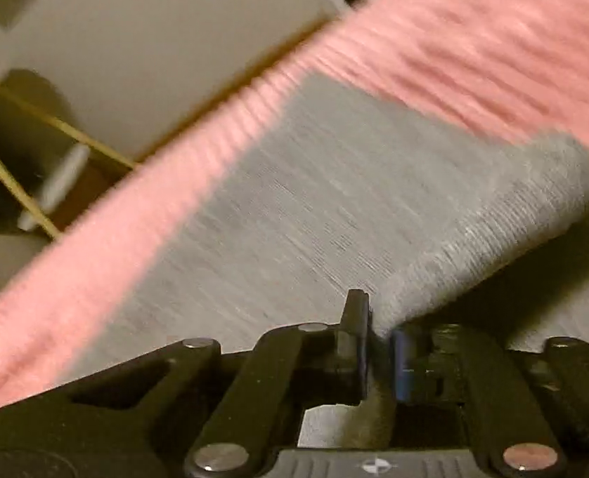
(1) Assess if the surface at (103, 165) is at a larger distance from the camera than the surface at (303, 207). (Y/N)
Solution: Y
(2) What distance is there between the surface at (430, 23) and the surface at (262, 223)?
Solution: 18.1 cm
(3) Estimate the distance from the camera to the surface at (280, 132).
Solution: 29.2 cm
